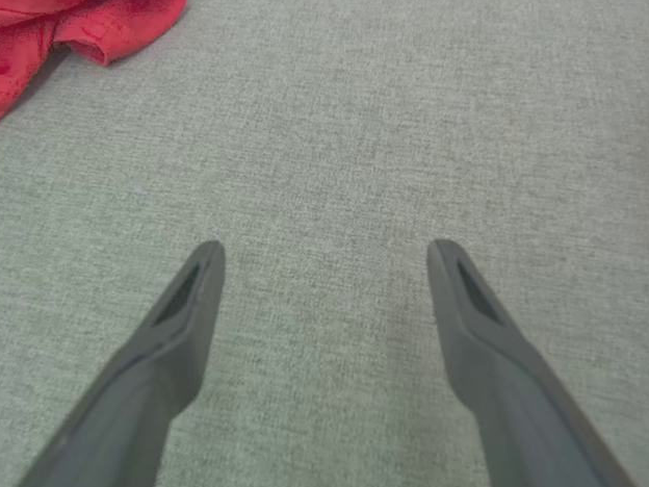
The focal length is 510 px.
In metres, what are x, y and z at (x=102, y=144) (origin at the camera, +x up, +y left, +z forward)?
(0.037, 0.083, 0.186)

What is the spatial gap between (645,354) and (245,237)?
0.396 ft

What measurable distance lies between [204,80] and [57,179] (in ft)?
0.223

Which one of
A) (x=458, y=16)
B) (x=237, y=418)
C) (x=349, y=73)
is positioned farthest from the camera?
(x=458, y=16)

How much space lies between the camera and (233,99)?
0.641 ft

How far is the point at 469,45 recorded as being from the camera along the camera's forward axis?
211mm

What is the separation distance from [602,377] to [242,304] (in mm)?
102

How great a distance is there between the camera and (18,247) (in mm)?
165

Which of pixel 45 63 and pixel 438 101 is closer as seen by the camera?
pixel 438 101

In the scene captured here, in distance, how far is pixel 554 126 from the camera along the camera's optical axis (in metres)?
0.182

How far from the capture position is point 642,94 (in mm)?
191

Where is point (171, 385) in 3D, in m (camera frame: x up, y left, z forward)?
(-0.023, 0.025, 0.082)

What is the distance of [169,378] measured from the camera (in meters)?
0.081

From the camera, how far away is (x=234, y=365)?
14.2 centimetres

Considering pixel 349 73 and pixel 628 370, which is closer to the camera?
pixel 628 370

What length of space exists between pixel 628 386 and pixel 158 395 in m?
0.122

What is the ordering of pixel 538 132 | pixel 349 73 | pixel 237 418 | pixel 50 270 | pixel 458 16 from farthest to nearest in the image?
pixel 458 16 → pixel 349 73 → pixel 538 132 → pixel 50 270 → pixel 237 418

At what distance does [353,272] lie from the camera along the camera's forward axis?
0.155 m

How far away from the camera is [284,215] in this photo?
6.53 inches

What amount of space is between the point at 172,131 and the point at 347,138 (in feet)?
0.216

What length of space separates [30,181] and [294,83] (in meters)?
0.104

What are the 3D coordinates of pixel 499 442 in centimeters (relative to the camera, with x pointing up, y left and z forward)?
(-2.9, -2.6, 7.4)
